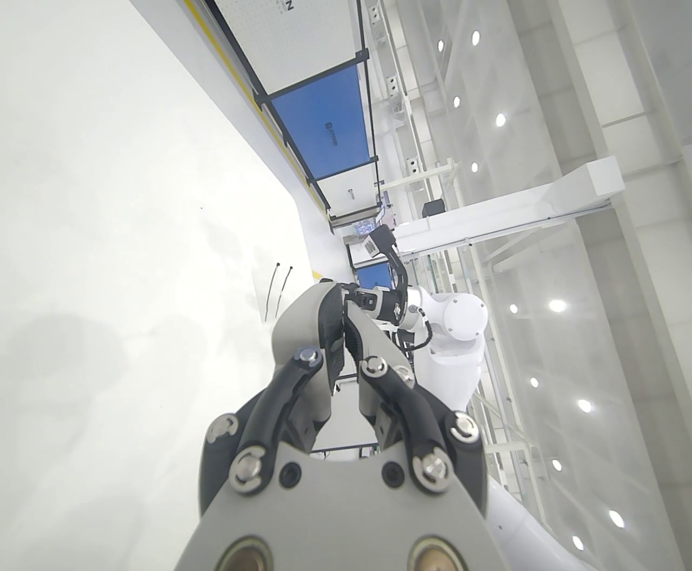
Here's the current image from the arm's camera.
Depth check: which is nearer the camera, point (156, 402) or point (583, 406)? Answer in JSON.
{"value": "point (156, 402)"}
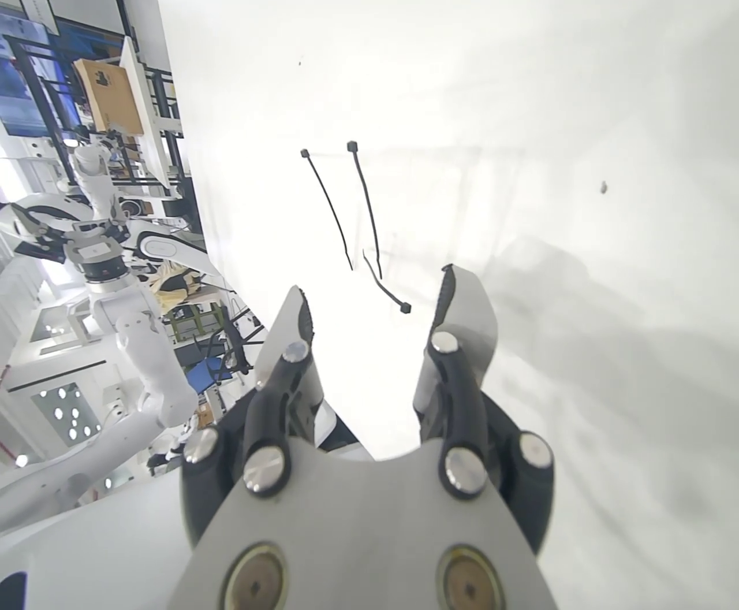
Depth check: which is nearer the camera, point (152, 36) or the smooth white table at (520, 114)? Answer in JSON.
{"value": "smooth white table at (520, 114)"}
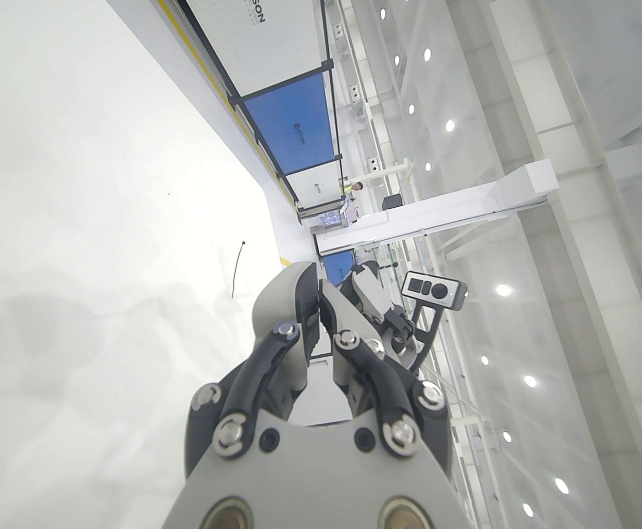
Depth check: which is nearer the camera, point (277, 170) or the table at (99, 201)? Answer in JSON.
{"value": "table at (99, 201)"}
